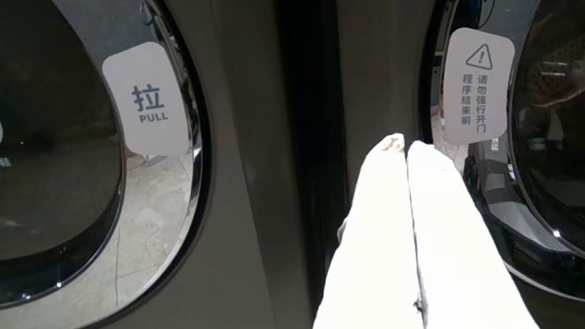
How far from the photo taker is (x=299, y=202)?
0.547 metres

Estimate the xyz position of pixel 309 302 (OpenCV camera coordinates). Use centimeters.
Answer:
(2.2, 16.8, 62.7)

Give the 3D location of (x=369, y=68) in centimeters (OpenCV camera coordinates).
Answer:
(6.5, -8.0, 42.8)

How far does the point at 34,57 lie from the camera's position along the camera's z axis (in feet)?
1.429

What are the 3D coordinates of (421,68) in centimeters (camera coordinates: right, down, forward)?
(10.4, -7.8, 41.0)

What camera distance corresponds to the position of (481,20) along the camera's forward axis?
0.382 m

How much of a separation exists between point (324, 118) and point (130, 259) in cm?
23.9

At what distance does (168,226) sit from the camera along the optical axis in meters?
0.515

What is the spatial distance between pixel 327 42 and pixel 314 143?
0.113 m

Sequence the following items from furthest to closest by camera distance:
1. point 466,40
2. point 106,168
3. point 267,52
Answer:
point 106,168 > point 267,52 > point 466,40

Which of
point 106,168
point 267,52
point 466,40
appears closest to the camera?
point 466,40

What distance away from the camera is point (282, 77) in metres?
0.467

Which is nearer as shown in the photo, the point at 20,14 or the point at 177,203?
the point at 20,14

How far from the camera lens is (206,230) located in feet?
1.729

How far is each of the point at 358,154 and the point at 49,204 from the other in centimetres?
29.6

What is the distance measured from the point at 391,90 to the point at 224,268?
10.40 inches

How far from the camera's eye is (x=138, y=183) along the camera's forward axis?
1.593ft

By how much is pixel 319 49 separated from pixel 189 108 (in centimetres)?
12.2

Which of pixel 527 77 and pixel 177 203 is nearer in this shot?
pixel 527 77

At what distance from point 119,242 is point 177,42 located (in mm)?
213

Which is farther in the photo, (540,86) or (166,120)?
(166,120)

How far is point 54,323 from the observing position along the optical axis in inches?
22.97

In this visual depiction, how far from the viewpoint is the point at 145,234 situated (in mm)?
518
